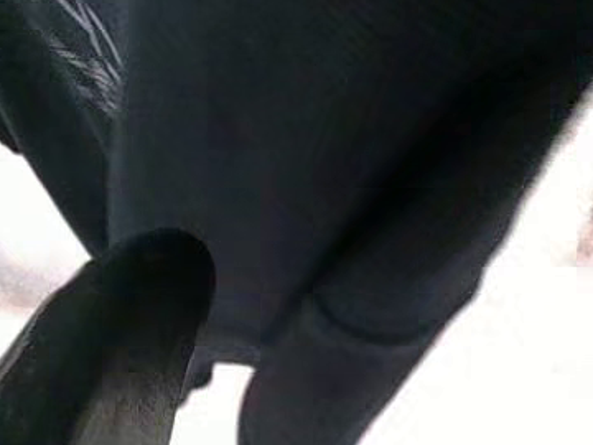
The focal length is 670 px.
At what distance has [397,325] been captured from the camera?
102 millimetres

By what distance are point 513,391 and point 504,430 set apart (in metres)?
0.049

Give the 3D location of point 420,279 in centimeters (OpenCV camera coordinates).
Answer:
(1.7, 0.8, 9.2)

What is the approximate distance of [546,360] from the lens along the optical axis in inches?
31.96

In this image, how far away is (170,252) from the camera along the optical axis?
8.8cm

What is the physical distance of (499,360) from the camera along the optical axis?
0.803 metres

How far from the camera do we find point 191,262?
0.090 meters

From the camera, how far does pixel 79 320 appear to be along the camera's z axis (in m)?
0.069

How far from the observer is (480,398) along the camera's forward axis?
2.586ft

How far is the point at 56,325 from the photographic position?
6.8cm

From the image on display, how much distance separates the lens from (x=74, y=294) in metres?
0.074

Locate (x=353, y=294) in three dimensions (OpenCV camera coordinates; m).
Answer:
(0.009, 0.011, 0.100)

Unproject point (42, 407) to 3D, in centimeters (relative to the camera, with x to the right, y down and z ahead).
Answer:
(-2.3, 1.7, 6.0)
